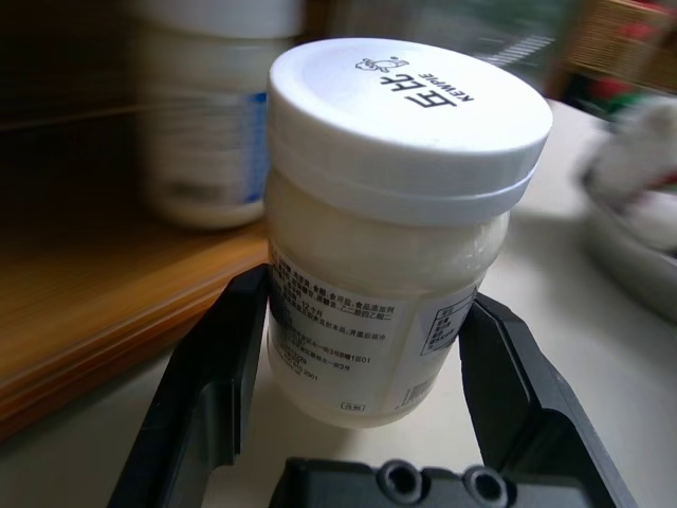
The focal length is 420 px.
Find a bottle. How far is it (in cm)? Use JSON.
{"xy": [391, 233], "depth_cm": 7.0}
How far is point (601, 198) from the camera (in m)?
0.244
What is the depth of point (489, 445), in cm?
8.7
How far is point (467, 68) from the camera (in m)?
0.087
